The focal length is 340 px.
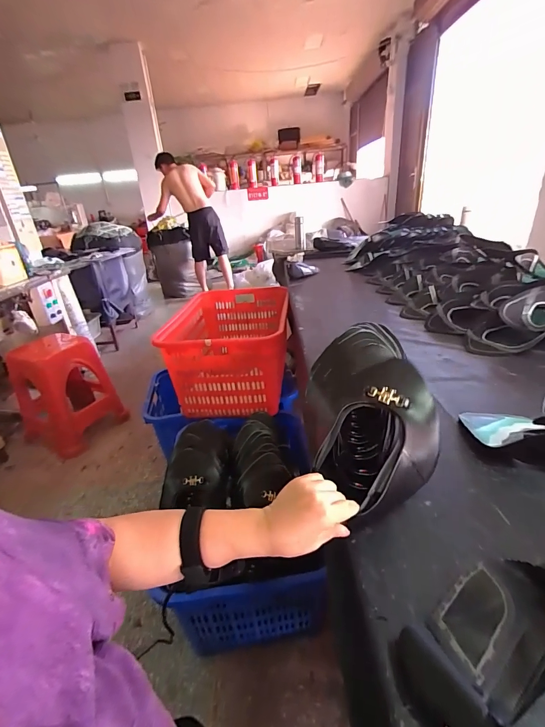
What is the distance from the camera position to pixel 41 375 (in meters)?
1.664

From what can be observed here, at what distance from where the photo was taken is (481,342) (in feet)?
2.850

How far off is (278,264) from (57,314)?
140.3 cm

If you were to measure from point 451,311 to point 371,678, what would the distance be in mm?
974

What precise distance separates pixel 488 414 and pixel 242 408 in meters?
0.808

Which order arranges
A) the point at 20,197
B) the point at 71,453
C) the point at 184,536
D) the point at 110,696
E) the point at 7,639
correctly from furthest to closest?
the point at 20,197, the point at 71,453, the point at 184,536, the point at 110,696, the point at 7,639

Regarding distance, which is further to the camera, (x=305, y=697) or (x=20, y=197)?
(x=20, y=197)

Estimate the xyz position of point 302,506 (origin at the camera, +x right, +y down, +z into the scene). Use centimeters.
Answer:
(3.1, 14.9, 35.5)

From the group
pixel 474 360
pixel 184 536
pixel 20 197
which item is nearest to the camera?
pixel 184 536

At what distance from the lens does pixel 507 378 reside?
2.337 ft

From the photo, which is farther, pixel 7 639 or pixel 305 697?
pixel 305 697

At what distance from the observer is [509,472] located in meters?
0.490

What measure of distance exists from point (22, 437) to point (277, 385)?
154.4 centimetres

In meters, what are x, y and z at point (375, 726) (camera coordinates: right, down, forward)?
(0.226, 0.796, 0.748)

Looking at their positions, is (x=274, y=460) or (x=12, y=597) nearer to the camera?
(x=12, y=597)

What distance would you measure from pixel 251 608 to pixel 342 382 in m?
0.609

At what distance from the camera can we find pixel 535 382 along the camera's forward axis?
2.246ft

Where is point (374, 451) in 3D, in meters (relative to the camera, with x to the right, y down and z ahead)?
(0.141, 0.122, 0.473)

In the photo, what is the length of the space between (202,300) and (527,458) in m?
1.418

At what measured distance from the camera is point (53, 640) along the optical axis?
209mm

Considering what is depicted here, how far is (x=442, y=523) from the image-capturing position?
16.70 inches

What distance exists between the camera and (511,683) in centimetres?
28.4

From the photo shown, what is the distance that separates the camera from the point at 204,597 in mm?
725
